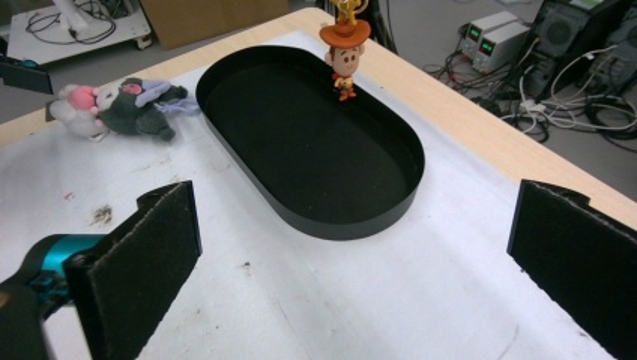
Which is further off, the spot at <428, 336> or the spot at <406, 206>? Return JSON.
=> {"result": "spot at <406, 206>"}
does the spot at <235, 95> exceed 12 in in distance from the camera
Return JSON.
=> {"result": true}
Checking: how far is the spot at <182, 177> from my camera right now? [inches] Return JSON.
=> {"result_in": 13.2}
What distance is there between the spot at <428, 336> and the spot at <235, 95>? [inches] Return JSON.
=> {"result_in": 13.3}
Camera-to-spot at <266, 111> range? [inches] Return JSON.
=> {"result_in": 15.3}
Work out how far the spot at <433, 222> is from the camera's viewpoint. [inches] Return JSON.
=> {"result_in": 11.2}
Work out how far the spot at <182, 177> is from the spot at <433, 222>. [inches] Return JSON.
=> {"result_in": 9.8}
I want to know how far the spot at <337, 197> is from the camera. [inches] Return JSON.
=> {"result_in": 12.1}
